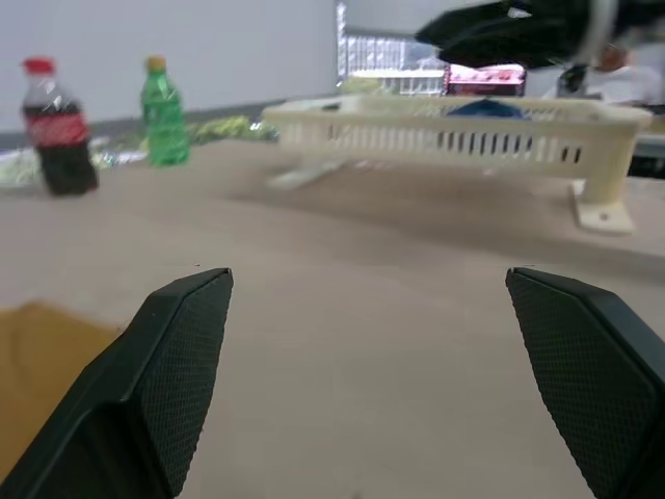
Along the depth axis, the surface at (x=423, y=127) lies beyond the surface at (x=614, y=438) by 289 mm.
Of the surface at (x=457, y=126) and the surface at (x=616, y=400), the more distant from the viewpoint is the surface at (x=457, y=126).
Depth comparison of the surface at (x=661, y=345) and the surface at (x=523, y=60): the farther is the surface at (x=523, y=60).
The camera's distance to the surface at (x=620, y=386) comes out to 63 mm.
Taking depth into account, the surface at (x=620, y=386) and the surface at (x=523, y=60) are 332 mm apart.
